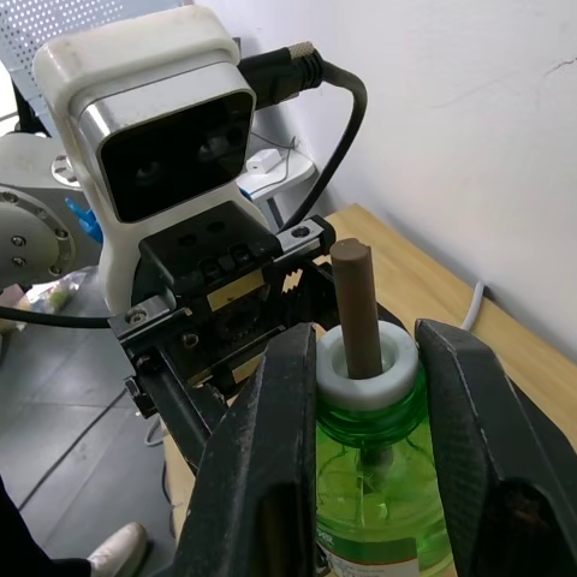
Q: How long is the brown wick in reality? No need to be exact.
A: 1 inch
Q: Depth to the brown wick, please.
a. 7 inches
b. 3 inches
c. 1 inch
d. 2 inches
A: b
